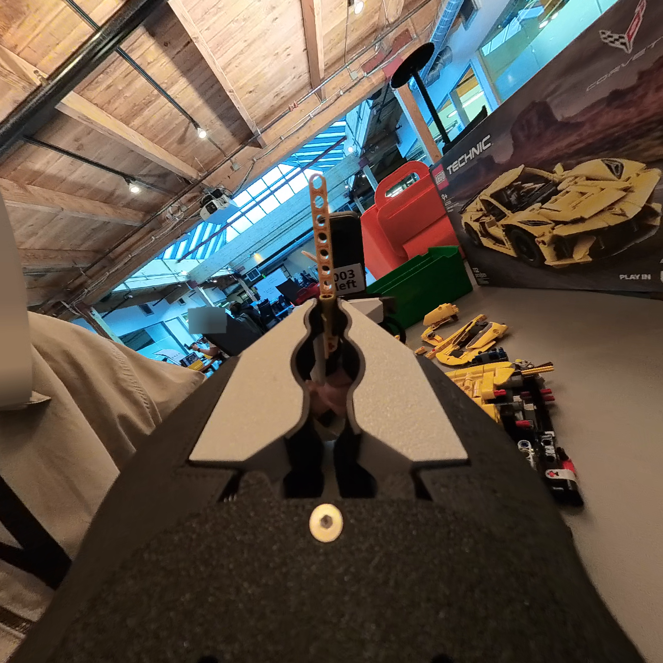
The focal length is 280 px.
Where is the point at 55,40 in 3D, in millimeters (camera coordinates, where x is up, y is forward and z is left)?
(2245, 2147, 2133)

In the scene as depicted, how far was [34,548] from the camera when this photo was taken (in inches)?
9.43

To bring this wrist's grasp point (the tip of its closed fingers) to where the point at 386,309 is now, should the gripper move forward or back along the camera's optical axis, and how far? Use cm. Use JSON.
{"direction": "forward", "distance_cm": 5.2}

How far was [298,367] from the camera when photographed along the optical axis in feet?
0.306

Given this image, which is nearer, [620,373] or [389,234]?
[620,373]

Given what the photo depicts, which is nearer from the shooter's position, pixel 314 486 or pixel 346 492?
pixel 346 492

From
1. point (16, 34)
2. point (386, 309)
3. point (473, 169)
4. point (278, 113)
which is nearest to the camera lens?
point (386, 309)

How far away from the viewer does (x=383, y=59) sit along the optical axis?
442.4 cm

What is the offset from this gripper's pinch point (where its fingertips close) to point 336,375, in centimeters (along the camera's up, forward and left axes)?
(-5.3, 8.6, -0.5)

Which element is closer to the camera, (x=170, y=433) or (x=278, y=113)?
(x=170, y=433)

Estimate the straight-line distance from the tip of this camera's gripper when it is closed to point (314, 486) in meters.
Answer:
0.272

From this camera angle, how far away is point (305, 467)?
34.9 cm

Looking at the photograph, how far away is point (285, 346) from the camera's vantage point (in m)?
0.100

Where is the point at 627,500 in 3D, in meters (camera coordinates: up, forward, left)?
(-0.104, 0.171, -0.183)

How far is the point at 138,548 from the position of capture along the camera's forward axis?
50mm

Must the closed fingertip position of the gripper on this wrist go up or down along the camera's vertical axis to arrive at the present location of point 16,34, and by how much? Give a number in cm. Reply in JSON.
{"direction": "up", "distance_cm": 211.4}

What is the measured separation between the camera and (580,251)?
1.139 ft

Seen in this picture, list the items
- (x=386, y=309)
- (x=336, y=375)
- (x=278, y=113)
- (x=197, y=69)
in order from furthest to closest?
1. (x=278, y=113)
2. (x=197, y=69)
3. (x=336, y=375)
4. (x=386, y=309)

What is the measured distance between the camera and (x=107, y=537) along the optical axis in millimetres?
51

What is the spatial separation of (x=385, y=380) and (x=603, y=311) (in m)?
0.387

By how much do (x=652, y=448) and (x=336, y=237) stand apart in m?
0.284

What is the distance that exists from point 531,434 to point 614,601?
0.091 metres

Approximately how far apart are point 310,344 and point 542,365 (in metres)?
0.281

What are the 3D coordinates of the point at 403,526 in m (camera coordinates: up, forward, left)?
(-0.034, 0.049, -0.013)

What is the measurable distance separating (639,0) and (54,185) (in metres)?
4.950

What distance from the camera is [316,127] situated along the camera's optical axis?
15.578ft

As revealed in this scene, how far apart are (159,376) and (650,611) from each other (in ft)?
1.704
